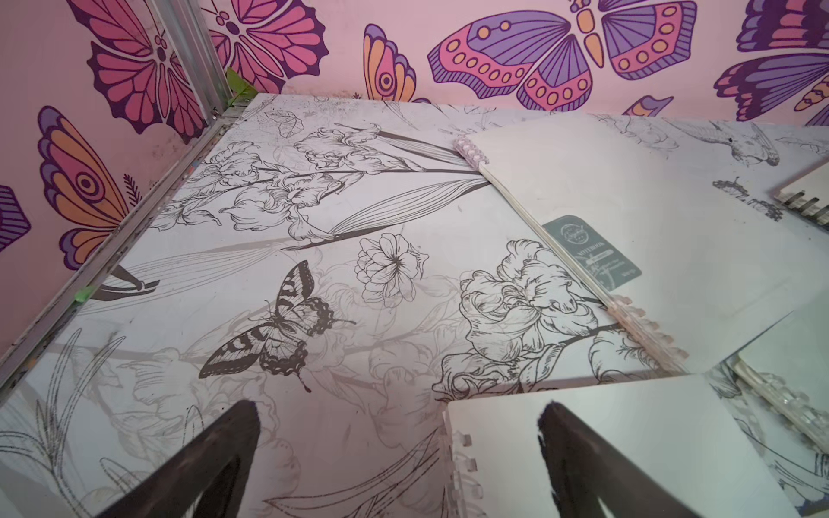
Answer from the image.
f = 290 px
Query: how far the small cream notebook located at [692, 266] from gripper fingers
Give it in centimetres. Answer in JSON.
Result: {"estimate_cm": 25.0}
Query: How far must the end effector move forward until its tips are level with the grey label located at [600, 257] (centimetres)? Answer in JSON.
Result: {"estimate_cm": 13.1}
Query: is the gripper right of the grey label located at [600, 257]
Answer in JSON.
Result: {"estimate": false}
